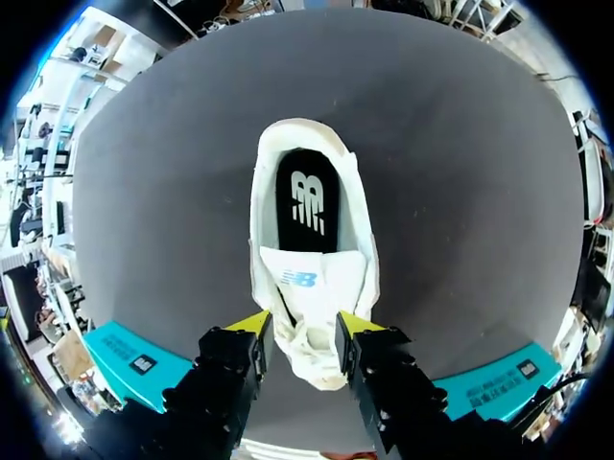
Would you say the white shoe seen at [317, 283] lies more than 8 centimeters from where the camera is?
yes
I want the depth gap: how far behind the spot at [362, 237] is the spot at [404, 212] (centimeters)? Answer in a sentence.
It's 7.1 centimeters farther away.
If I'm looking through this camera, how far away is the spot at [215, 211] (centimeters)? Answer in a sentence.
I'd estimate 24.5 centimeters.
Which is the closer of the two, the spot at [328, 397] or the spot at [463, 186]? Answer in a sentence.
Pretty sure it's the spot at [463, 186].
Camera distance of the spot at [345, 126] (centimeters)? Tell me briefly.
Roughly 20.7 centimeters from the viewpoint.
